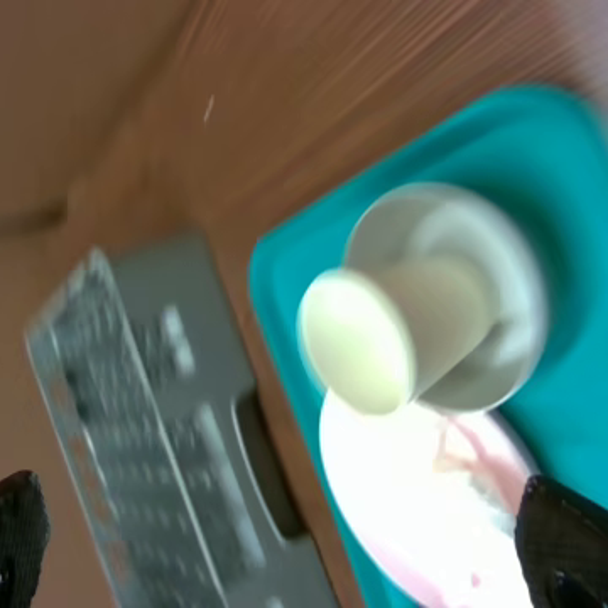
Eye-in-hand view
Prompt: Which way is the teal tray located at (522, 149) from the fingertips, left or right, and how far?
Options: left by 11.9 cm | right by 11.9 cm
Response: right by 11.9 cm

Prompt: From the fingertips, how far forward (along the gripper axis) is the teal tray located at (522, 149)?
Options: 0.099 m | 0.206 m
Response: 0.206 m

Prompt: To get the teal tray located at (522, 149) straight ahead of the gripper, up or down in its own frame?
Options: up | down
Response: up

